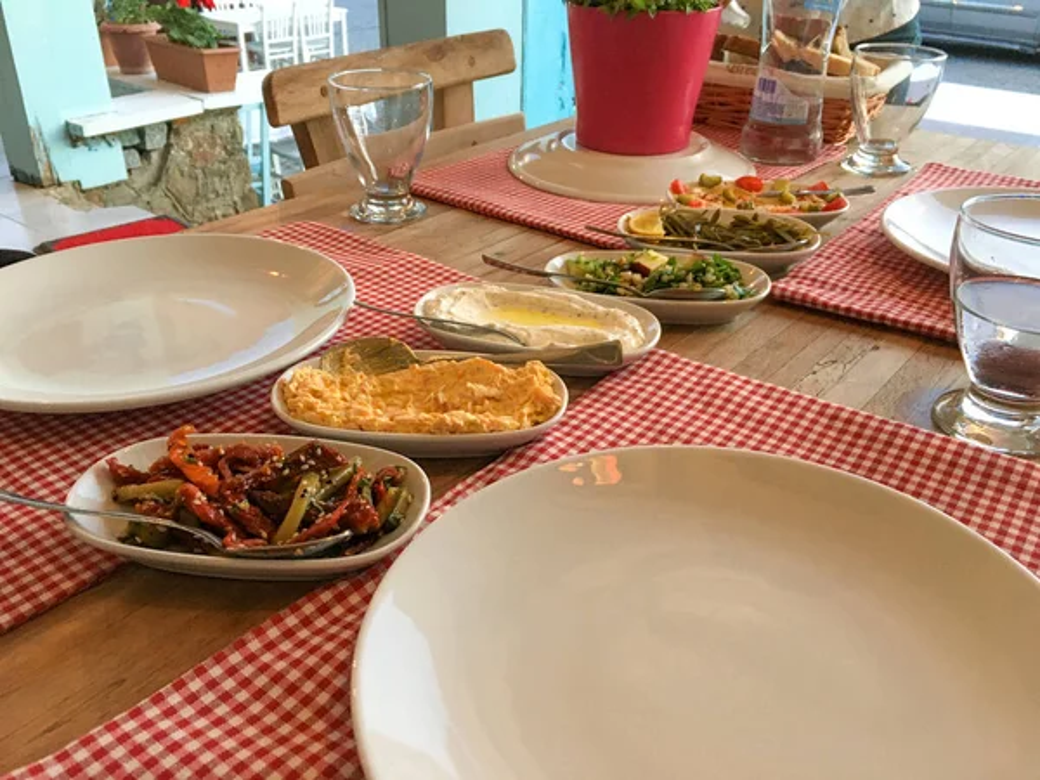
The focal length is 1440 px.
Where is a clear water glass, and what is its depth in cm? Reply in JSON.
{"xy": [383, 137], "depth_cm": 114.3}
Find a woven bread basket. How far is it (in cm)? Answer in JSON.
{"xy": [741, 91], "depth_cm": 142.6}
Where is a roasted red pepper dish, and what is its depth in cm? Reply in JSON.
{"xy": [259, 494], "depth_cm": 76.7}
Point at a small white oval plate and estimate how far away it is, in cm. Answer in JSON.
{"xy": [219, 565], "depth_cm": 73.1}
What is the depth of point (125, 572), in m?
0.759
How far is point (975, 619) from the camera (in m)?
0.717
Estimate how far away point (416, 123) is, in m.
1.147
